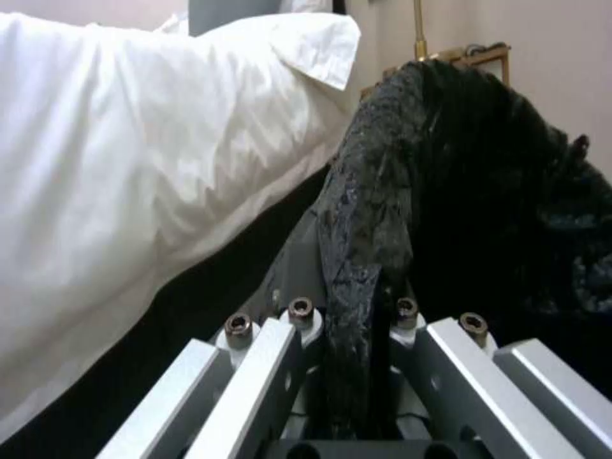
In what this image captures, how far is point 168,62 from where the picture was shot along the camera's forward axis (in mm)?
419

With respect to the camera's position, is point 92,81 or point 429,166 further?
point 92,81

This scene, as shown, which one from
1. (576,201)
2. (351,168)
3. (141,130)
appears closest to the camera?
(351,168)

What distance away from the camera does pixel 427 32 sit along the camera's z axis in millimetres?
1079

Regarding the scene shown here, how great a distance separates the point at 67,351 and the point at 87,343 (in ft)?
0.060

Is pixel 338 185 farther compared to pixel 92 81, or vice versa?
pixel 92 81

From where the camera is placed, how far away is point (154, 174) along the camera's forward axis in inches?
13.75

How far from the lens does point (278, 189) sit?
59.5cm

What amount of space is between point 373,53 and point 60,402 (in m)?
1.179

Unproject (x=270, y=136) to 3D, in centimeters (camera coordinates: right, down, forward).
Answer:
(-6.7, -13.0, 56.5)

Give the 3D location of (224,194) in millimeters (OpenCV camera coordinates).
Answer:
(-122, -42, 454)

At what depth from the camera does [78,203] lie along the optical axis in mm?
283

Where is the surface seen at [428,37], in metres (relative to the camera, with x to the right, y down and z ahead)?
(0.421, -0.510, 1.082)

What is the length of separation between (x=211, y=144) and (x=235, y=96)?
10.1 centimetres

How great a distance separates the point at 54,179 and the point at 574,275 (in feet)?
1.335

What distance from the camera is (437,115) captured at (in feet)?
0.490

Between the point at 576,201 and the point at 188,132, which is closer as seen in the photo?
the point at 576,201

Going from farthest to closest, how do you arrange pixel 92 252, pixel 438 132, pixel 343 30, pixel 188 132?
pixel 343 30 → pixel 188 132 → pixel 92 252 → pixel 438 132

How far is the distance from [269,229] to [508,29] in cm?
91.8

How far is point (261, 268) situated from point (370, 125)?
1.695ft

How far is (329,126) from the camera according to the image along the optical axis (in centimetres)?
76.6

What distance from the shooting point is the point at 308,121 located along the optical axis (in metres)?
0.682

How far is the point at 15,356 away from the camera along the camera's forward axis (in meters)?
0.244
